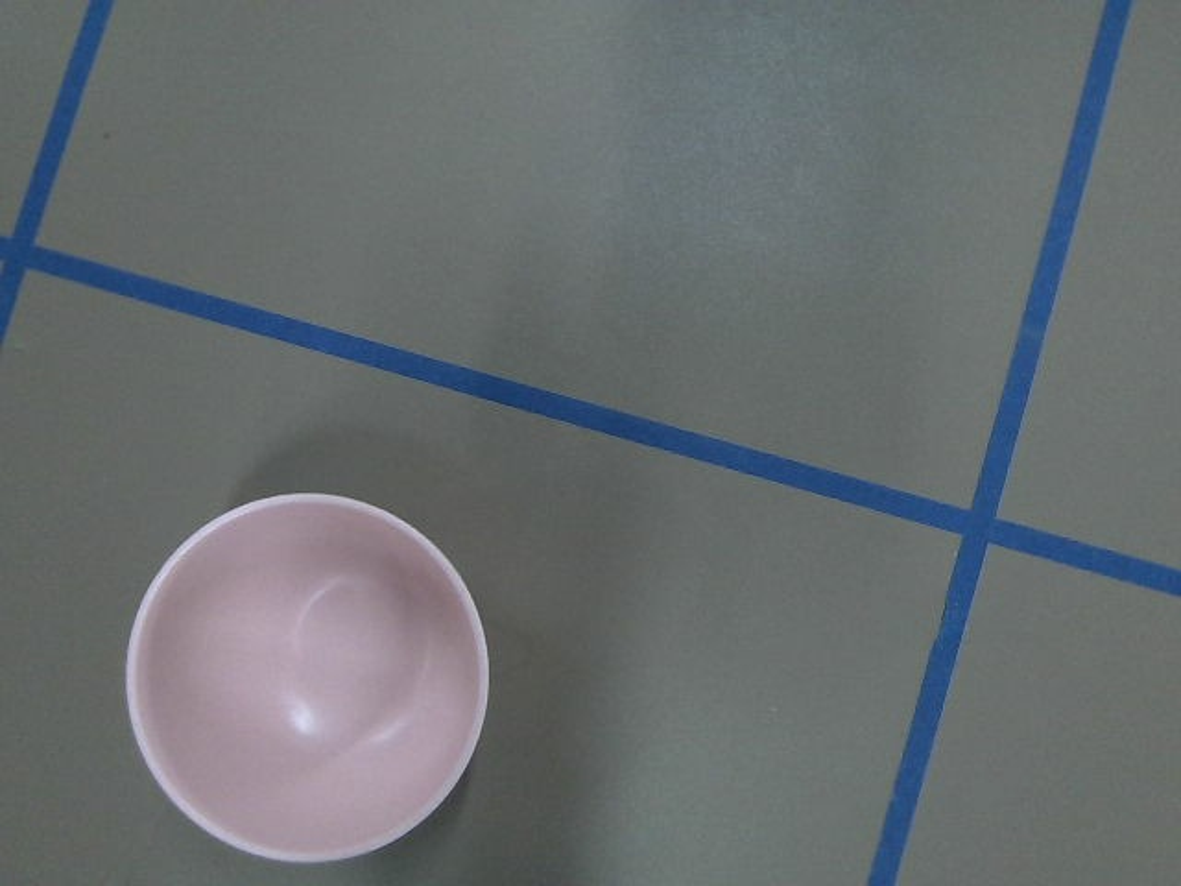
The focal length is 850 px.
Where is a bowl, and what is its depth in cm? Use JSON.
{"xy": [303, 672], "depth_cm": 32.9}
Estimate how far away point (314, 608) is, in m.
0.333
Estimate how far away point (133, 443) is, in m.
0.350
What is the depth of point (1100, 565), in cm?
33.8
